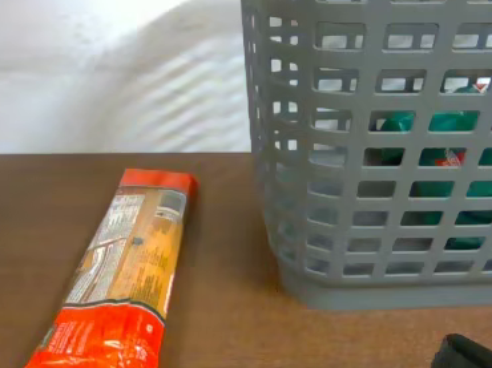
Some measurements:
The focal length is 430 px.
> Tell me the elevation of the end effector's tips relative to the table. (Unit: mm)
169 millimetres
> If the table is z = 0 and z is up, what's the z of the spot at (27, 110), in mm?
62 millimetres
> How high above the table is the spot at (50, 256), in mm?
0 millimetres
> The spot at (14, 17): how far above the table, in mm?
182 millimetres
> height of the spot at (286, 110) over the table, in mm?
168 millimetres
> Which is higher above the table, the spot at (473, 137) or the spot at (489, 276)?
The spot at (473, 137)
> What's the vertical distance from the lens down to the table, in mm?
247 millimetres
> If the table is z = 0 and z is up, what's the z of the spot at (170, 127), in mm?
36 millimetres
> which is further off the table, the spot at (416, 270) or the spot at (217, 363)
The spot at (416, 270)
